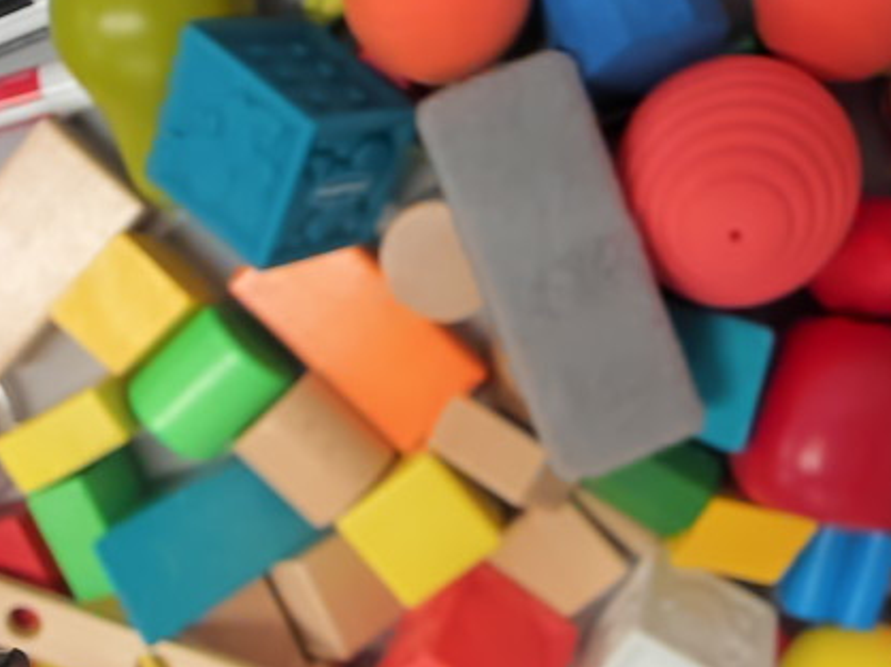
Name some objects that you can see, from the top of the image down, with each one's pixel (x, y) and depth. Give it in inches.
1. blue block: [273, 135]; 12.4 in
2. gray rectangular block: [519, 154]; 12.9 in
3. blue block: [730, 356]; 14.3 in
4. blue block: [171, 561]; 15.5 in

